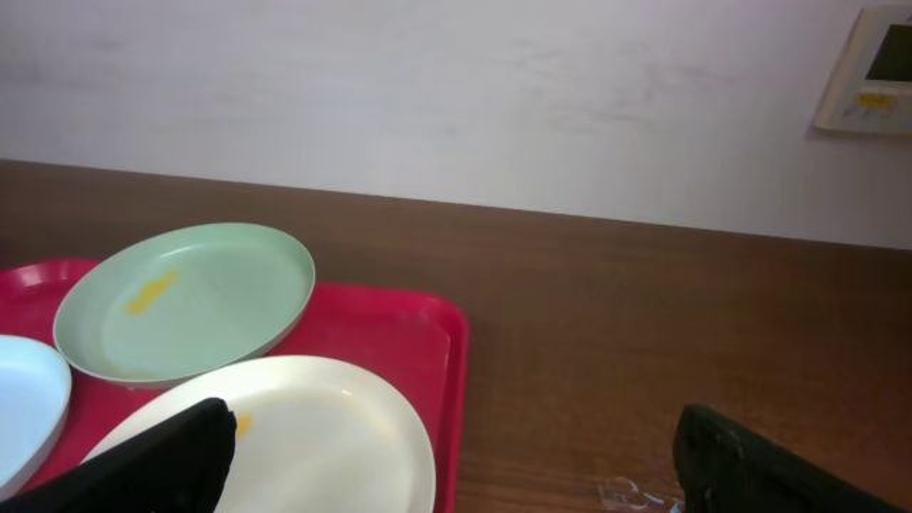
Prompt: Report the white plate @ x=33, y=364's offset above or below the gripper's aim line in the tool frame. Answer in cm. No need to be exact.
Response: down 13

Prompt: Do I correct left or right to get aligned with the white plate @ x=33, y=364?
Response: left

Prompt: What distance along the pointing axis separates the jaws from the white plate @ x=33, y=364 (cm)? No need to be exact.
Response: 18

